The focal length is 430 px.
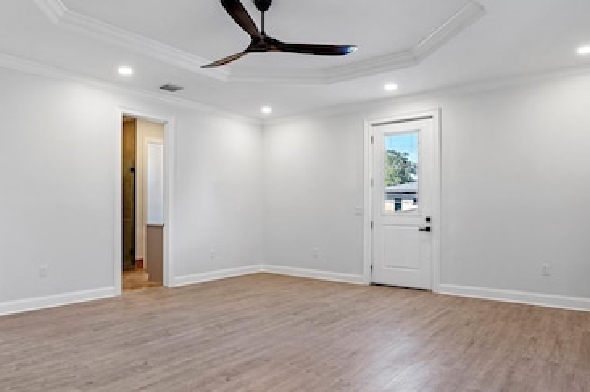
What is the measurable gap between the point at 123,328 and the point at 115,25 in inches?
112

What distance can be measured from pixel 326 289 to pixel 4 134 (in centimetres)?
431

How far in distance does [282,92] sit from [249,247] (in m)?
2.76

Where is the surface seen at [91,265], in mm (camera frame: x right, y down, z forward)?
(-2513, 857, 5013)

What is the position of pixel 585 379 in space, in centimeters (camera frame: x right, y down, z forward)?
(186, 119, 285)

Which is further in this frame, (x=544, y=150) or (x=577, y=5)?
(x=544, y=150)

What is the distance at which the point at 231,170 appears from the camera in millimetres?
6994

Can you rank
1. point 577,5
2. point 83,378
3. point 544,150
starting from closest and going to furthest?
point 83,378 → point 577,5 → point 544,150

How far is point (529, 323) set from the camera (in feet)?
14.0

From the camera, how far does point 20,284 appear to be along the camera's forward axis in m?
4.35

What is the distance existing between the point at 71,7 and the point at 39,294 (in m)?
3.01

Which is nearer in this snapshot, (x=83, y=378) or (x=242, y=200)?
(x=83, y=378)

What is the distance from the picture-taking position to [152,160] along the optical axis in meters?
7.48

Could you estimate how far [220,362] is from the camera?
3.02 metres

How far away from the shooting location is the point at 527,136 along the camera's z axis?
528 cm

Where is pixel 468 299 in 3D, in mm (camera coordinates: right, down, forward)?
(2103, 1282, 5369)

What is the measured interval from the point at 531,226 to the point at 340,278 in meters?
2.66

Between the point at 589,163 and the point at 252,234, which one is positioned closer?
the point at 589,163

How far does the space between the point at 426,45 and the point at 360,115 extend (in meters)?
2.07

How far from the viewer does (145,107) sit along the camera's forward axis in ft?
18.7

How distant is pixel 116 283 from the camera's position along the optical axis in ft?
17.2

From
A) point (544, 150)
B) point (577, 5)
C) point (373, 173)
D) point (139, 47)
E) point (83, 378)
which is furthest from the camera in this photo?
point (373, 173)

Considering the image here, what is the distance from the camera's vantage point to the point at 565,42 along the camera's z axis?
14.2 feet
